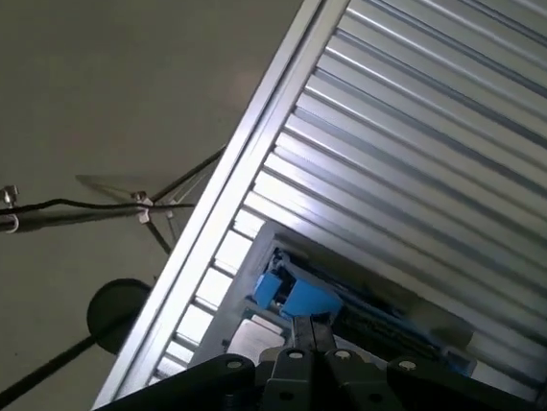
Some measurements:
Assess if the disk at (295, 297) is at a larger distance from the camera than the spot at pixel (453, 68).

no

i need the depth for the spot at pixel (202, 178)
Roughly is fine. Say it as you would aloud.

one hundred thirteen centimetres

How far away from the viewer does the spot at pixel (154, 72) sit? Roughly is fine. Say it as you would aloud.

one hundred eighteen centimetres

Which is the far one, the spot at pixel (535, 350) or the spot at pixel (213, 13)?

the spot at pixel (213, 13)

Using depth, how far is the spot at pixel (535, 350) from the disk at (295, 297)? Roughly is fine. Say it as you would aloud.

twenty-nine centimetres

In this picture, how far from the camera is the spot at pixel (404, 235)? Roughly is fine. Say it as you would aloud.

thirty-four centimetres

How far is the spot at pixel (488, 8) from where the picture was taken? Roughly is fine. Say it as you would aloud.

thirty-four centimetres

